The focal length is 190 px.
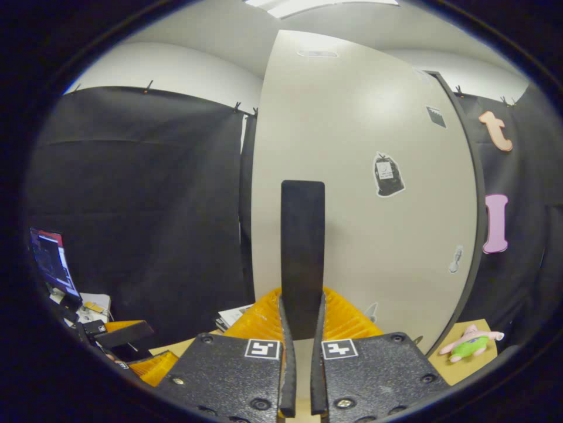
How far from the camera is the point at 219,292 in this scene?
0.61 metres

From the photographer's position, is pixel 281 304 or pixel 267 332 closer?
pixel 267 332

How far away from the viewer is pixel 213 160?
639mm

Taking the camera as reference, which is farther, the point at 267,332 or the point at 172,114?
the point at 172,114

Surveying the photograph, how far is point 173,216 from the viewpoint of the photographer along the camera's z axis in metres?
0.52

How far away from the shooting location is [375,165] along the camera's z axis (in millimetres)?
139

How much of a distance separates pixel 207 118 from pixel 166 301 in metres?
0.71

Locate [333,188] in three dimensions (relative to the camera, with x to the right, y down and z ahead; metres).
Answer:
(0.041, -0.021, 0.146)

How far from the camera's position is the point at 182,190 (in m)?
0.55

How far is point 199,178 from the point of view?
1.969 feet

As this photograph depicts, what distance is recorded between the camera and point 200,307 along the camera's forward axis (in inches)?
21.66

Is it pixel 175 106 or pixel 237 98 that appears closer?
pixel 175 106

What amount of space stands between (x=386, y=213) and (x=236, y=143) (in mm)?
706

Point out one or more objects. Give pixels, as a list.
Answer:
- small plush toy (470, 343)

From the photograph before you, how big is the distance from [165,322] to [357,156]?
2.175 ft

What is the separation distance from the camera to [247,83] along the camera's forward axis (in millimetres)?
1483

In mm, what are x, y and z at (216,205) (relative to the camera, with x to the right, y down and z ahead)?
(-233, -26, 647)

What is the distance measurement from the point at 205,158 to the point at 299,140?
56.0cm
